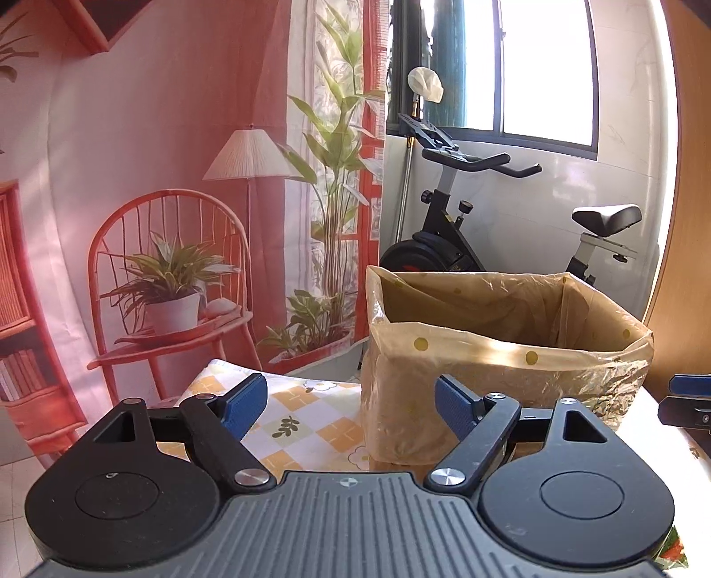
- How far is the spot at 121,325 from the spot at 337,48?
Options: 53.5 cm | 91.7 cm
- 91.7 cm
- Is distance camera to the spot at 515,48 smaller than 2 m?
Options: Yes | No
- Yes
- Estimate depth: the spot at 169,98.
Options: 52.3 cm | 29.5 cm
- 52.3 cm
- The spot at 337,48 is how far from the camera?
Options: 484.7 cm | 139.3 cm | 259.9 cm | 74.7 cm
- 74.7 cm
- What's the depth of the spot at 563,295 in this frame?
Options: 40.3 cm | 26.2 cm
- 40.3 cm
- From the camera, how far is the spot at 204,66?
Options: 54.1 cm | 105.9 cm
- 54.1 cm
